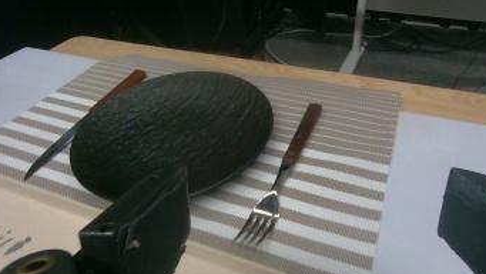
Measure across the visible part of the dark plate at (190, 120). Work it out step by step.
Actual size ≈ 20.5 cm
Edges: (75, 137), (271, 130)
Size in the image = √((271 − 75)² + (137 − 130)²) = 196 px
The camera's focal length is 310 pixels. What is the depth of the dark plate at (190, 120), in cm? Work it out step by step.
Distance from the camera = focal length × actual size / size in the image = 310 × 20.5 / 196 = 32.4 cm
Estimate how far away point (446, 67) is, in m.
1.59
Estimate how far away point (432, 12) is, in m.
1.44
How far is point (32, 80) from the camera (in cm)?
45.0
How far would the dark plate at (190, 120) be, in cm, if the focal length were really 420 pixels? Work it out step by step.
Distance from the camera = focal length × actual size / size in the image = 420 × 20.5 / 196 = 43.9 cm
